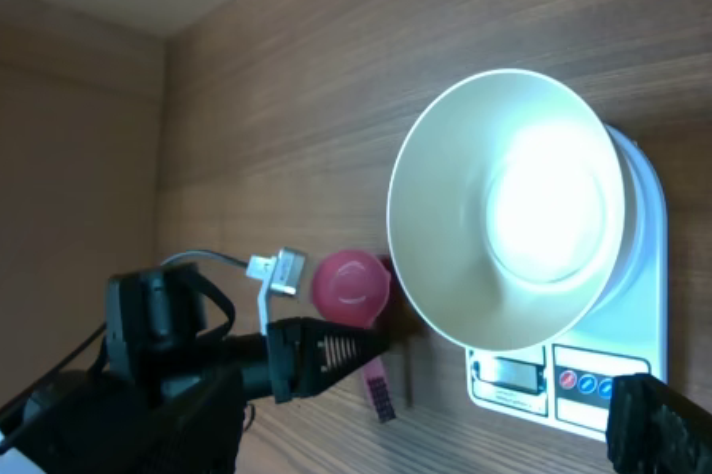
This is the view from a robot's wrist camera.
### Along the line the hand is pointing, how far ahead of the fingertips does the bowl at pixel 456,225 lie in centimetres?
27.1 cm

### Which way should the end effector shift to line up with the bowl at pixel 456,225, left or right?
Right

